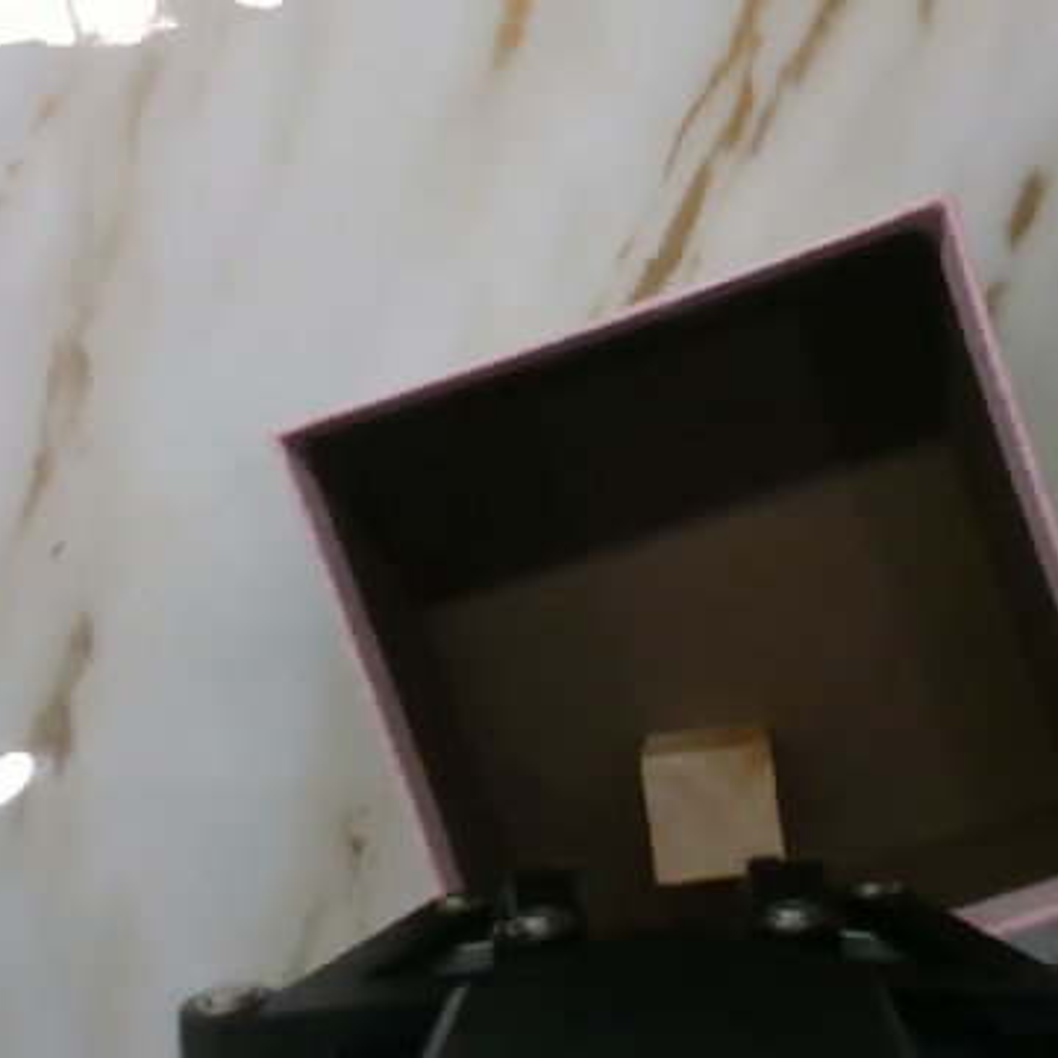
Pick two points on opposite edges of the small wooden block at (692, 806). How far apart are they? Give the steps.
Actual size ≈ 3.0 cm
Endpoints: (647, 812), (775, 796)
Size in pixels = √((775 - 647)² + (812 - 796)²) = 129 px
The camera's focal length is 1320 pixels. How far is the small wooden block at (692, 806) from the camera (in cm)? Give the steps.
Distance = focal length · actual size / size in pixels = 1320 · 3.0 / 129 = 30.7 cm
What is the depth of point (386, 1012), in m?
0.118
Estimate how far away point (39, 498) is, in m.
0.337
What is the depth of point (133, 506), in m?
0.337
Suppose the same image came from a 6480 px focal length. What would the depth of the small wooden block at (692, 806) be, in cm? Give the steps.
Distance = focal length · actual size / size in pixels = 6480 · 3.0 / 129 = 150.7 cm
